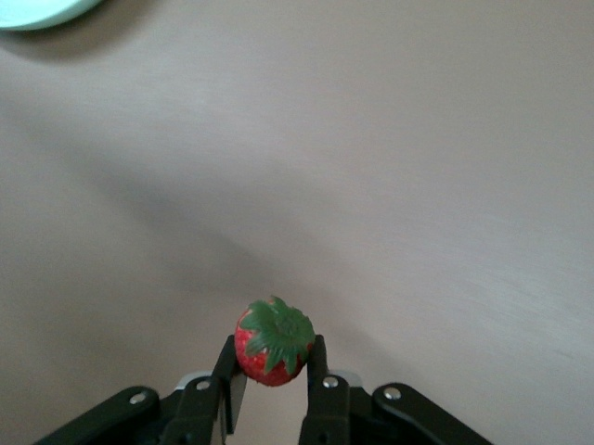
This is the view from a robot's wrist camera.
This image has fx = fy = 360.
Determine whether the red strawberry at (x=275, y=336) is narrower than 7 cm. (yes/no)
Yes
